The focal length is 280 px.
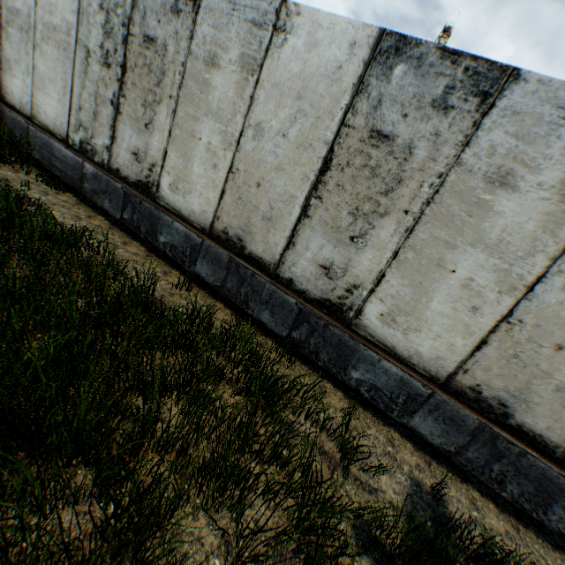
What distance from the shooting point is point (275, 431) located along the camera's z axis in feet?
8.75

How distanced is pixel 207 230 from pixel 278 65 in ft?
7.56

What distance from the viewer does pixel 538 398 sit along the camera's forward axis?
9.38 feet

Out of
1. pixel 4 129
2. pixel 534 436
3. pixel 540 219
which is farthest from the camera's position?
pixel 4 129

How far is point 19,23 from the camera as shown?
17.3ft

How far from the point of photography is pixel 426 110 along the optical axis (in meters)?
2.78

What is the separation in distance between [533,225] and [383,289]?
57.7 inches

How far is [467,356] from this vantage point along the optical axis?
3.07 m

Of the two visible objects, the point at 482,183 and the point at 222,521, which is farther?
the point at 482,183

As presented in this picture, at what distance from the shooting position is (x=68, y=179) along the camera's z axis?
18.1 feet

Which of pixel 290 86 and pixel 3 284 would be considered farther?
pixel 290 86

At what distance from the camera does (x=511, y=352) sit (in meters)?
2.88

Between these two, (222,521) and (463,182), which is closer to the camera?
(222,521)

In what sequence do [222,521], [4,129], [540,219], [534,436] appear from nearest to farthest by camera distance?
[222,521] → [540,219] → [534,436] → [4,129]

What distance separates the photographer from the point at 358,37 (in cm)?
291

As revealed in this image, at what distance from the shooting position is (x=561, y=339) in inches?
106

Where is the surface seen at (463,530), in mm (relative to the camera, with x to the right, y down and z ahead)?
(1681, 2306, 2631)

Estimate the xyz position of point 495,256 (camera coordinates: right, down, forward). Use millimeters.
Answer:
(2096, -256, 2777)

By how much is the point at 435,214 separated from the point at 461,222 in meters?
0.25

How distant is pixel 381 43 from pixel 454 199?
173 cm

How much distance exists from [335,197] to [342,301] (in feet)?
4.19

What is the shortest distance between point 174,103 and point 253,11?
61.9 inches

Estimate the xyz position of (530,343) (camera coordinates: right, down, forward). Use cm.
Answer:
(245, 61, 280)
